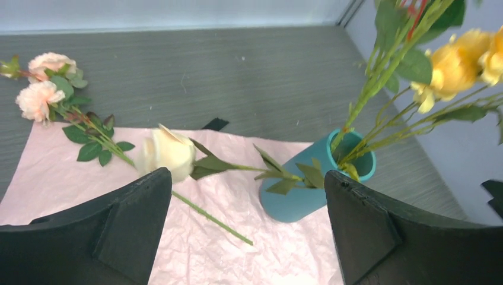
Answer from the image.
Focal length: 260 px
Input: If the picture were mirrored top-to-bottom, would the flower @ (41, 94) then sit nearer the top edge than the vase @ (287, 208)?
Output: No
Input: Does the flower @ (41, 94) sit sideways between the vase and the image's left edge?
Output: Yes
Input: Suppose the flower @ (41, 94) and the yellow bloom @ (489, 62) were shifted, keeping their distances from the camera, so it looked straight through both. Which would be at the back, the yellow bloom or the flower @ (41, 94)?
Output: The flower
Input: To keep a tool well away from the flower @ (41, 94), on which side of the yellow bloom should it wait, right or left in the image?
Output: Right
Input: For the shortest reach from an image edge to the yellow bloom, should the arm enter from the left or right edge?
Output: Right
Input: Viewing this photo on a small screen that starts at the top and scrolls down, which of the vase or the yellow bloom comes into view last?
Output: The vase
